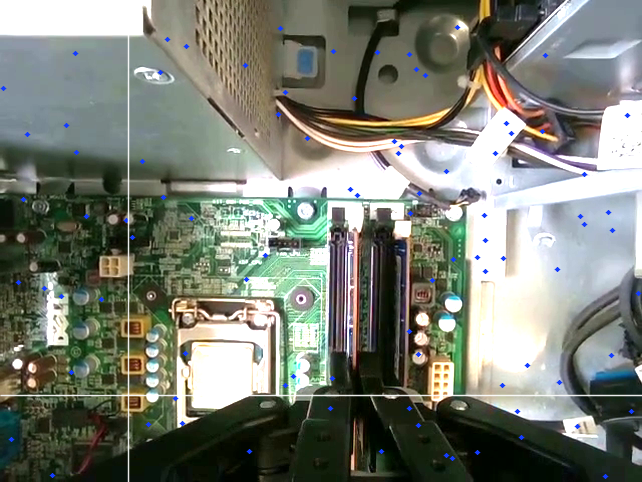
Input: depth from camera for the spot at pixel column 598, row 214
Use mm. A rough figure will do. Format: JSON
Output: {"value_mm": 210}
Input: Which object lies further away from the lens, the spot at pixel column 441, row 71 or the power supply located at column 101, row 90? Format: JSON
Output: {"value": "spot at pixel column 441, row 71"}
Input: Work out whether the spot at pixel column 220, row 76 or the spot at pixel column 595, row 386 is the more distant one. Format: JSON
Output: {"value": "spot at pixel column 595, row 386"}
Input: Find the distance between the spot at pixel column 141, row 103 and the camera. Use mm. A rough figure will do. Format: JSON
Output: {"value_mm": 81}
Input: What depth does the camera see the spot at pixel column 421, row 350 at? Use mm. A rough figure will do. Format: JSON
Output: {"value_mm": 185}
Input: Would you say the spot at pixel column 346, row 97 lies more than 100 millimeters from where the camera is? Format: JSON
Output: {"value": true}
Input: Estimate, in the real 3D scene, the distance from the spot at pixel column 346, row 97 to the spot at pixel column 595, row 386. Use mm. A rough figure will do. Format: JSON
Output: {"value_mm": 197}
